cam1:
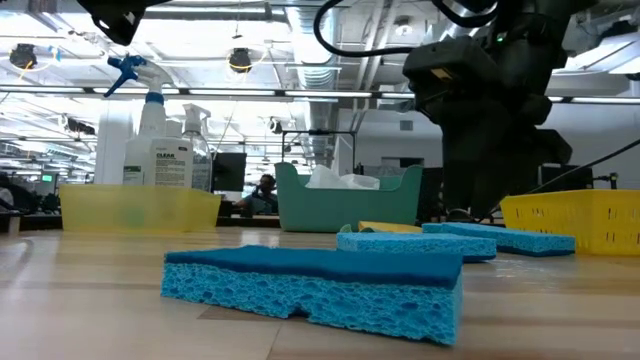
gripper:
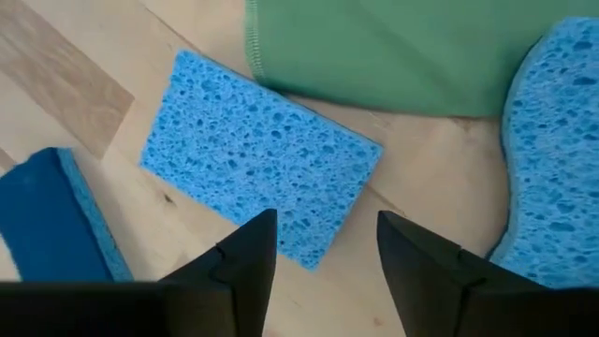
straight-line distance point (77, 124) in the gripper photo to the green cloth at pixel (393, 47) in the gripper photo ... 7.2 inches
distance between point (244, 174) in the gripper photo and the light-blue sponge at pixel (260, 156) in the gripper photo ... 0.5 inches
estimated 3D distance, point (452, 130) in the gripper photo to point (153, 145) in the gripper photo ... 5.5 inches
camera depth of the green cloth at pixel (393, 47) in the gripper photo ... 5.1 inches
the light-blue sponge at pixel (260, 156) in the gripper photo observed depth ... 5.4 inches
